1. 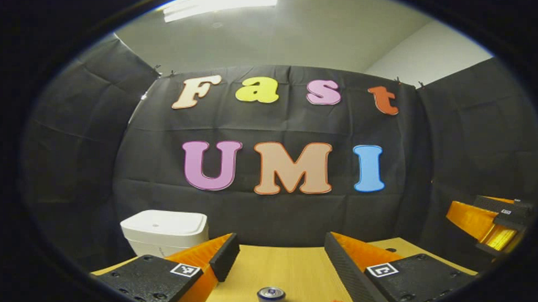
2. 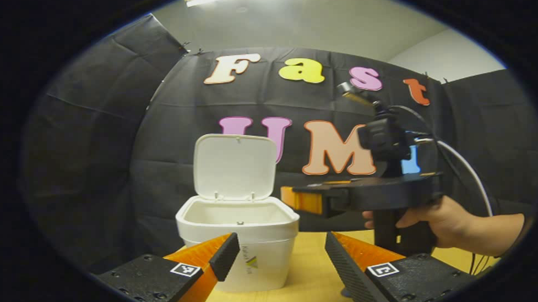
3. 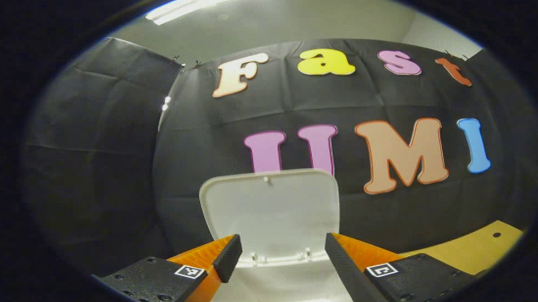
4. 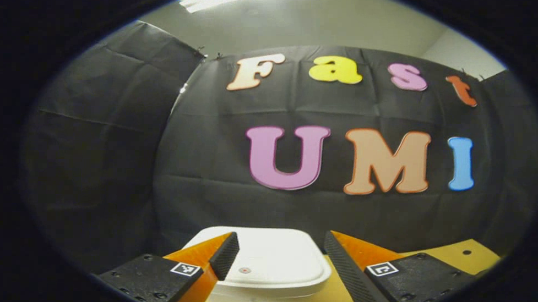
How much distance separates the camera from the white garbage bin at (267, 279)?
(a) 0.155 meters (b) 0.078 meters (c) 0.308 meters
a
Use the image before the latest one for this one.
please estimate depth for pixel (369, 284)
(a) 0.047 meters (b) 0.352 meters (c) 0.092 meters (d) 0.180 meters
a
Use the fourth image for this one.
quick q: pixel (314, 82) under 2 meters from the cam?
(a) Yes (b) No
a
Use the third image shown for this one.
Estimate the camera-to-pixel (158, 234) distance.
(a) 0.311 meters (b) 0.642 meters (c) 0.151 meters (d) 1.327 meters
b
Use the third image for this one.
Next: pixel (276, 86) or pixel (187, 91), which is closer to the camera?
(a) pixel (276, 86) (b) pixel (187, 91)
a
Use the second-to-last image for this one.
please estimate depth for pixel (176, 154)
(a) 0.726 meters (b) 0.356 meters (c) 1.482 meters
a
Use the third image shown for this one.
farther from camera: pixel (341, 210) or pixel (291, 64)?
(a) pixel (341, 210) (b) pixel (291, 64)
b
